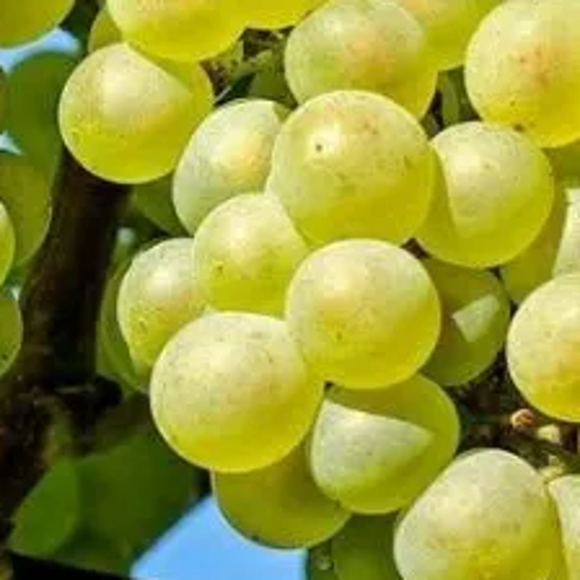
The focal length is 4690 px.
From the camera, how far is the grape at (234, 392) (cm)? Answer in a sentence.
It's roughly 41.9 centimeters from the lens.
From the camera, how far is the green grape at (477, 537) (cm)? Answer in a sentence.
It's roughly 41.3 centimeters from the lens.
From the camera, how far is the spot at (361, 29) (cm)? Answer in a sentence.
It's roughly 42.5 centimeters from the lens.
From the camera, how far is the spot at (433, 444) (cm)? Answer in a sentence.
It's roughly 41.9 centimeters from the lens.
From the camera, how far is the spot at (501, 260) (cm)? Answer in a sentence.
It's roughly 42.6 centimeters from the lens.
